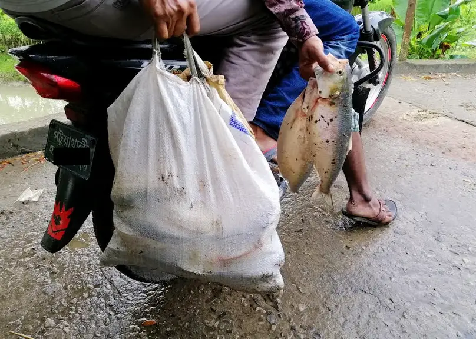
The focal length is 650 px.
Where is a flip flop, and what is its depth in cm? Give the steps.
Location: (379, 216)
Edge pixels: (342, 213), (397, 209)
Span in the image = √((397 - 342)² + (213 - 209)²) = 55 px
Physical span ≈ 22.6 cm
Depth = focal length · physical span / span in the image = 650 · 22.6 / 55 = 267.1 cm
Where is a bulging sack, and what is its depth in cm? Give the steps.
Location: (190, 186)
Edge pixels: (142, 70), (234, 287)
Span in the image = √((234 - 142)² + (287 - 70)²) = 236 px
Physical span ≈ 62.9 cm
Depth = focal length · physical span / span in the image = 650 · 62.9 / 236 = 173.2 cm
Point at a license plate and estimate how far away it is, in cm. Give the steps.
Location: (70, 149)
Edge pixels: (49, 123), (90, 175)
Span in the image = √((90 - 49)² + (175 - 123)²) = 66 px
Physical span ≈ 19.8 cm
Depth = focal length · physical span / span in the image = 650 · 19.8 / 66 = 195.0 cm
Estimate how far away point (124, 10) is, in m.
1.708
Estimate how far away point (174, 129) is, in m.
1.693
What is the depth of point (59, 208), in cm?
200.8
